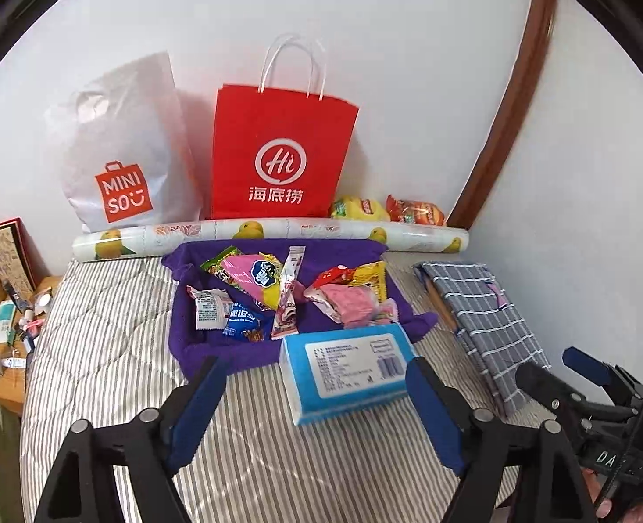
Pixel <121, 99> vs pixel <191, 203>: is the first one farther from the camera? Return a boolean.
False
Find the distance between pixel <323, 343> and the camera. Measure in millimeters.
287 millimeters
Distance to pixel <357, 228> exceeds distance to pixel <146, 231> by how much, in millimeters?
141 millimeters
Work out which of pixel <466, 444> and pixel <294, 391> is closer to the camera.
Pixel <466, 444>
